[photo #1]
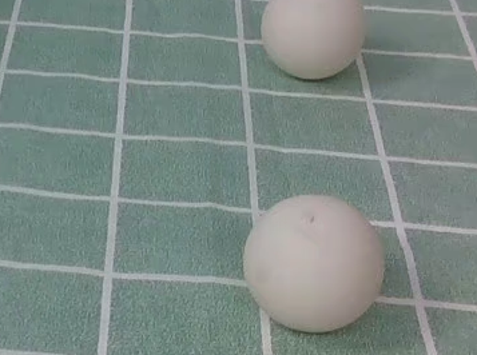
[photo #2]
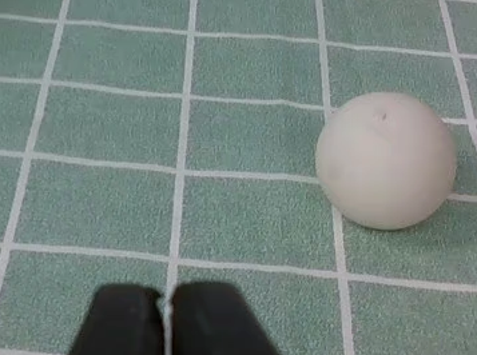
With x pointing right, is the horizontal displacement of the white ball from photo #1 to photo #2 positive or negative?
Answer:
positive
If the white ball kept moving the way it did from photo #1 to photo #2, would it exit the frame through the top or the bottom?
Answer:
the top
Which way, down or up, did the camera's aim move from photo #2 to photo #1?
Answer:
up
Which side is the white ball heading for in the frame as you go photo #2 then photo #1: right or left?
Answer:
left
